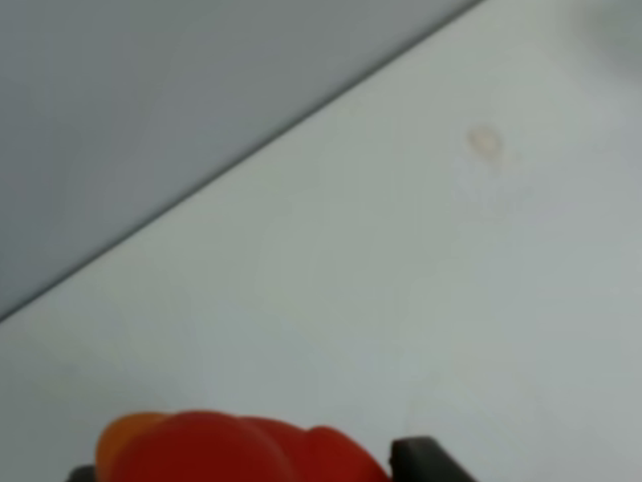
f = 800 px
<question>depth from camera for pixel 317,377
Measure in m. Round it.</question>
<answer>0.20</answer>
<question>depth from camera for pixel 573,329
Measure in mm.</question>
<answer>199</answer>
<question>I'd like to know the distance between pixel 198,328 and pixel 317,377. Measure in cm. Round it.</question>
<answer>3</answer>
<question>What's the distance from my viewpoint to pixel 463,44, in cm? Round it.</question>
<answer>23</answer>
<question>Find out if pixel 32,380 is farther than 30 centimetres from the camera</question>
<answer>No.</answer>
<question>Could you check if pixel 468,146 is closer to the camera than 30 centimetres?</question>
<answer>Yes.</answer>
